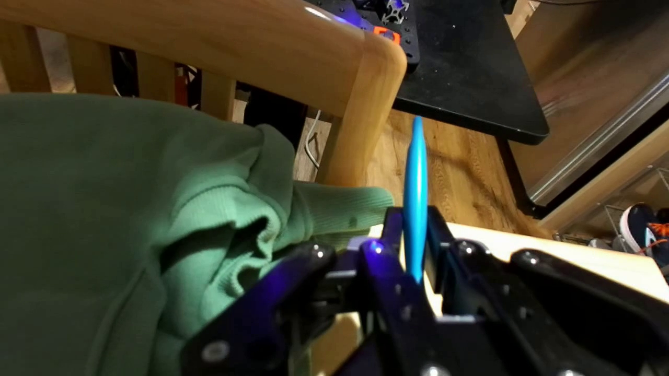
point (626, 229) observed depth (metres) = 1.26
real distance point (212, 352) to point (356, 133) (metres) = 0.21
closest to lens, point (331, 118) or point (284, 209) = point (284, 209)
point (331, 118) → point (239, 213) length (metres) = 0.13
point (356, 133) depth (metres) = 0.28
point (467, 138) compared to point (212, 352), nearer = point (212, 352)
